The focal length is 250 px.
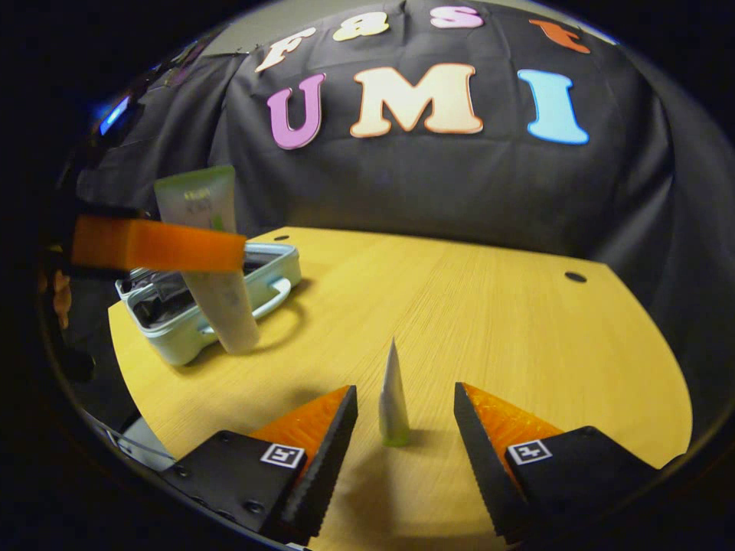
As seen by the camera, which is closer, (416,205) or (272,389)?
(272,389)

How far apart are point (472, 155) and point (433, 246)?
31.1cm

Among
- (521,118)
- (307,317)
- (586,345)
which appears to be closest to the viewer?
(586,345)

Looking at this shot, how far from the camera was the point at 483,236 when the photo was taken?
25.13 inches

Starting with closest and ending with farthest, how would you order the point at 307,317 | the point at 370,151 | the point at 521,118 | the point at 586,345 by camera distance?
the point at 586,345
the point at 307,317
the point at 521,118
the point at 370,151

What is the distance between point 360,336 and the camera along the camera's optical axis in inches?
12.67

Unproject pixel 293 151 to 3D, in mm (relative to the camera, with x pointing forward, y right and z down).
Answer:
(727, -275, -484)

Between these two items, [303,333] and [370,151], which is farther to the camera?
[370,151]

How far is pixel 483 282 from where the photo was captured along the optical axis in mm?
428

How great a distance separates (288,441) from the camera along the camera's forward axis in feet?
0.265

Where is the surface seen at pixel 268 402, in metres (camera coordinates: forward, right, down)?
(0.218, -0.115, 0.154)

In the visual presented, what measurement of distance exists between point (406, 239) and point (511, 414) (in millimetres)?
645

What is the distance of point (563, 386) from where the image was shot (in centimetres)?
18.1

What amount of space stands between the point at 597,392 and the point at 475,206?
592 millimetres

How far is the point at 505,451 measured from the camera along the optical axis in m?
0.059

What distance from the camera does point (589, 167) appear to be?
38.9cm

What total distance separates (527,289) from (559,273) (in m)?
0.152

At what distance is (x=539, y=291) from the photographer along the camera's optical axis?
1.244 ft

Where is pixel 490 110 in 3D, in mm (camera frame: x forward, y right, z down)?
(456, 306, -521)

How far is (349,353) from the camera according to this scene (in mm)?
290

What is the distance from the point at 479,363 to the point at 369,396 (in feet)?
0.439

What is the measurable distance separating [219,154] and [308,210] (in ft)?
1.999
